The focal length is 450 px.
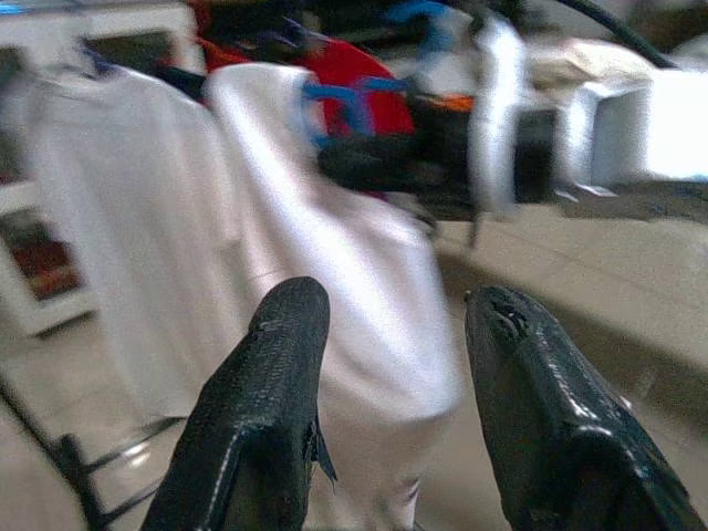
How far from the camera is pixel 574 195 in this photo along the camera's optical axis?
193 millimetres

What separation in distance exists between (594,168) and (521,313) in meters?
0.14

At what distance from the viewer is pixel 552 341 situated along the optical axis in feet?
0.23

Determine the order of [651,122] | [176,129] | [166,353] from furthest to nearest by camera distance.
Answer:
[166,353], [176,129], [651,122]

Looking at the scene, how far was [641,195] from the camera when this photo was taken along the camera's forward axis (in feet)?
0.60

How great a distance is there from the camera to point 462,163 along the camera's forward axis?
0.20 m

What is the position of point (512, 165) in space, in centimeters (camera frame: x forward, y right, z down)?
(18.8, 6.5, -4.3)

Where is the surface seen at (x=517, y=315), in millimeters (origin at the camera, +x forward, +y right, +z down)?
(78, 28, 9)

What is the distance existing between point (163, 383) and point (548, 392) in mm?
1065

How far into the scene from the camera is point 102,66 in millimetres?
637

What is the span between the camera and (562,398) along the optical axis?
0.06 meters

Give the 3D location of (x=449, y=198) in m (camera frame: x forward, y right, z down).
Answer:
(0.212, 0.044, -0.032)

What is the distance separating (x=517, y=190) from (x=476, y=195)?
0.02 m

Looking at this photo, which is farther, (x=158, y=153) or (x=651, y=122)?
(x=158, y=153)

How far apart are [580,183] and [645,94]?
0.137 ft

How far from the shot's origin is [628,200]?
0.621 ft

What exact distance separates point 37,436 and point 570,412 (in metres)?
0.99

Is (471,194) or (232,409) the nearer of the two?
(232,409)

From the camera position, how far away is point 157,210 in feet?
2.46

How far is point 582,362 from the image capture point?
0.223ft

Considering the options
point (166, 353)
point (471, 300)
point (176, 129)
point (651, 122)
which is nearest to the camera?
point (471, 300)

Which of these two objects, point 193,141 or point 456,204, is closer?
point 456,204
